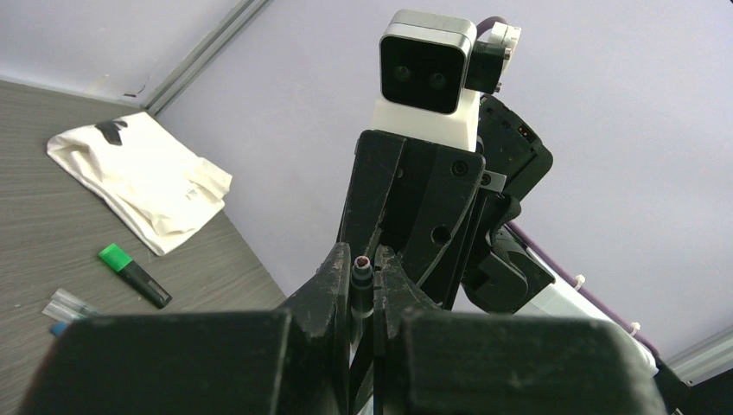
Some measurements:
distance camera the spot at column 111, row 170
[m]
0.539 m
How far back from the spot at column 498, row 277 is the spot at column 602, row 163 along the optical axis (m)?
0.385 m
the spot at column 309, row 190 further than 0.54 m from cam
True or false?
true
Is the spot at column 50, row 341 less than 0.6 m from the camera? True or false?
true
